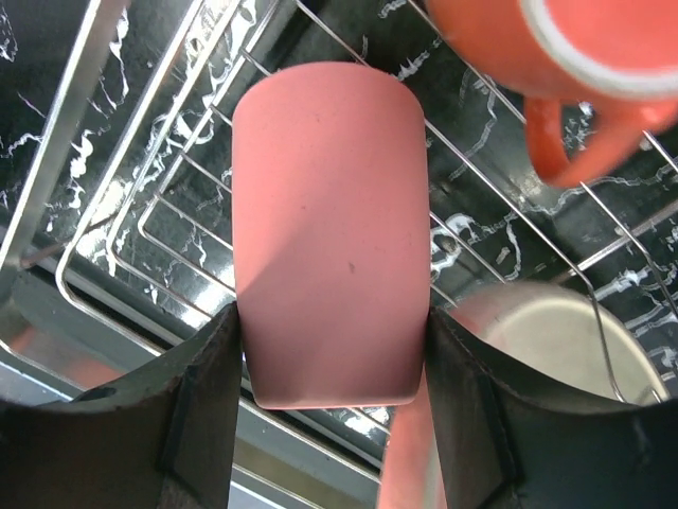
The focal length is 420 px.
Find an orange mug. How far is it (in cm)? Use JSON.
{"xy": [572, 44], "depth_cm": 7.3}
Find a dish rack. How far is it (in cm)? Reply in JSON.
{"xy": [160, 212], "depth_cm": 25.8}
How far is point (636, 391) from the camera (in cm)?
20.9
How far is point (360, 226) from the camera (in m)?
0.120
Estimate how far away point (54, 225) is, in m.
0.273
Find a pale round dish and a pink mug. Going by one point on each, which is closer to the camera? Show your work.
Pale round dish: pixel (551, 329), depth ≈ 19.1 cm
Pink mug: pixel (331, 234), depth ≈ 11.9 cm
Comparison: 11.9 < 19.1
Closer to the camera: pink mug
